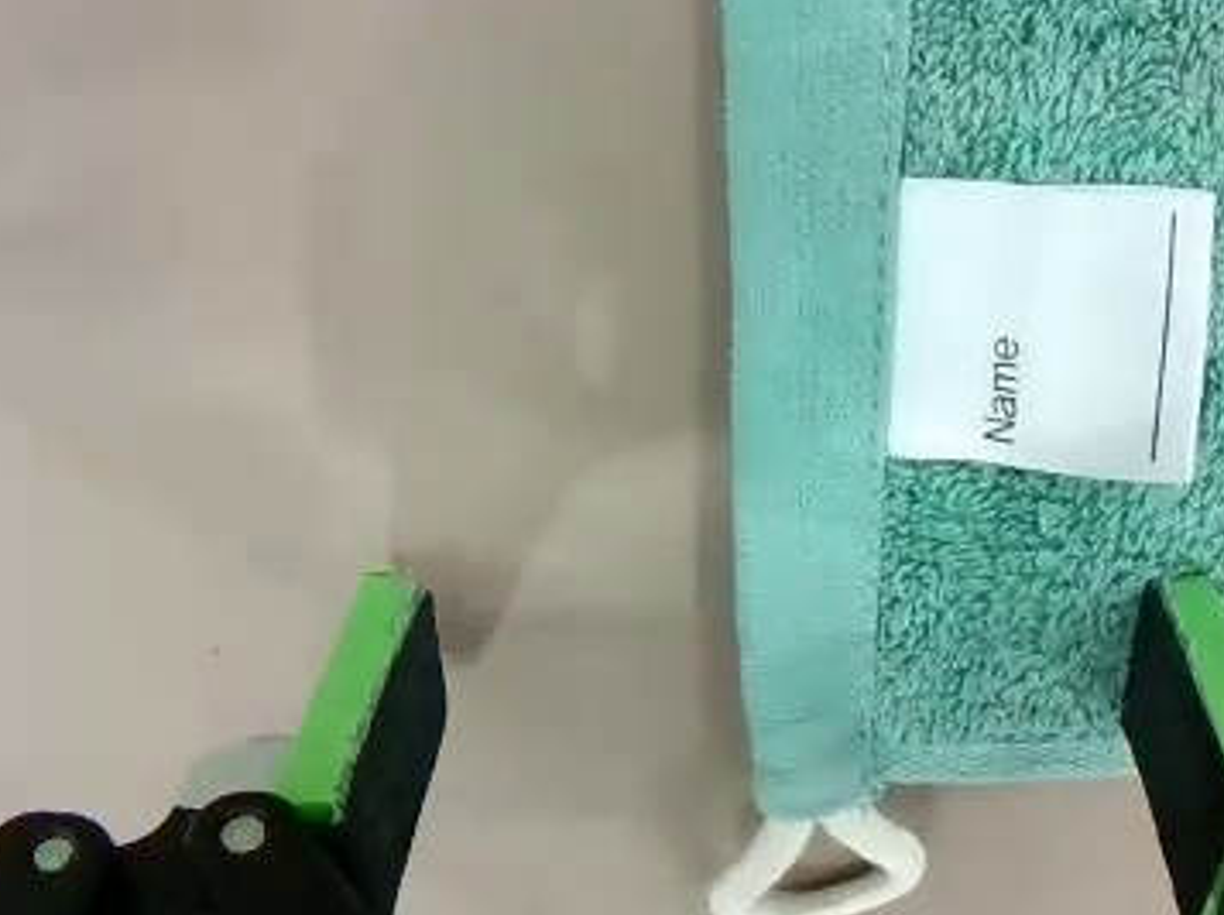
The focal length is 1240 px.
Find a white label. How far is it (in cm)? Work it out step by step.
Location: (1050, 303)
Endpoints: (897, 322), (1206, 338)
Apparent span = √((1206 - 897)² + (338 - 322)²) = 309 px
True span ≈ 3.3 cm
Distance from the camera = focal length × true span / apparent span = 1240 × 3.3 / 309 = 13.2 cm
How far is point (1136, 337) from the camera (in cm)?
12.6
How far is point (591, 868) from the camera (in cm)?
16.5
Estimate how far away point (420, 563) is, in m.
0.145
